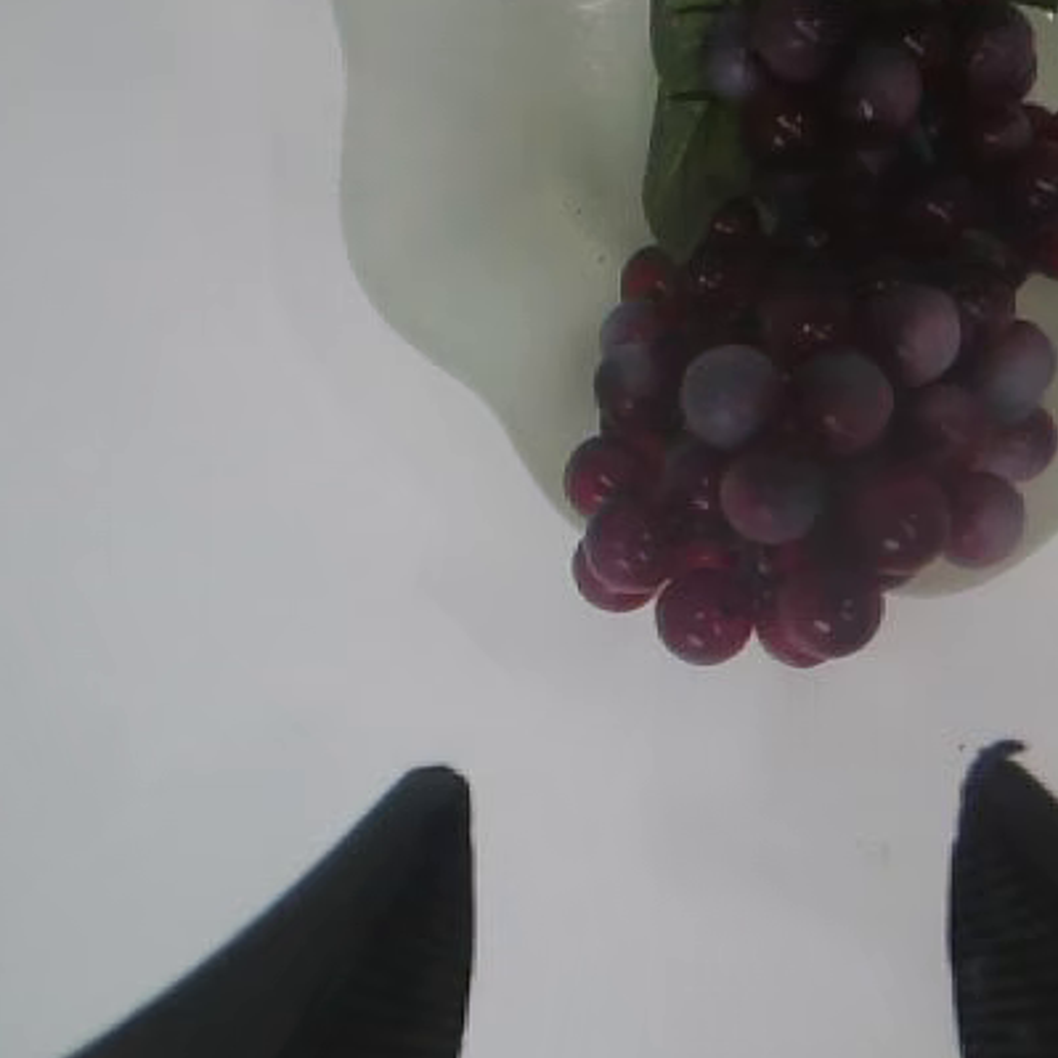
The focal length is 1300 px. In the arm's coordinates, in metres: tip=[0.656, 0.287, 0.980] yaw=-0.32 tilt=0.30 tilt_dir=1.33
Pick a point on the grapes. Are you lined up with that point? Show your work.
Grapes: pixel (833, 369)
Spot straight below the gripper: (720, 641)
Gap right in the image ≈ 0.020 m
Gap up in the image ≈ 0.049 m
Image right, in the arm's axes = (cos(yaw), sin(yaw)) = (cos(-0.32), sin(-0.32)) = (0.949, -0.315)
Image up, in the arm's axes = (-sin(yaw), cos(yaw)) = (0.315, 0.949)
Move = gap right × image right + gap up × image up = 0.020 × (0.949, -0.315) + 0.049 × (0.315, 0.949) = (0.034, 0.040) m
Goal = tip + move = (0.656, 0.287) + (0.034, 0.040) = (0.690, 0.327) m
Distance to move = √(0.034² + 0.040²) = 0.052 m
Lined up (within 0.02 m)? 0.052 ≥ 0.02, so no
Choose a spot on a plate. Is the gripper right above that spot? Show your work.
Plate: pixel (449, 160)
Spot straight below the gripper: (720, 641)
Gap right in the image ≈ -0.060 m
Gap up in the image ≈ 0.097 m
Image right, in the arm's axes = (cos(yaw), sin(yaw)) = (cos(-0.32), sin(-0.32)) = (0.949, -0.315)
Image up, in the arm's axes = (-sin(yaw), cos(yaw)) = (0.315, 0.949)
Move = gap right × image right + gap up × image up = -0.060 × (0.949, -0.315) + 0.097 × (0.315, 0.949) = (-0.026, 0.111) m
Goal = tip + move = (0.656, 0.287) + (-0.026, 0.111) = (0.630, 0.398) m
Distance to move = √((-0.026)² + 0.111²) = 0.114 m
Lined up (within 0.02 m)? 0.114 ≥ 0.02, so no
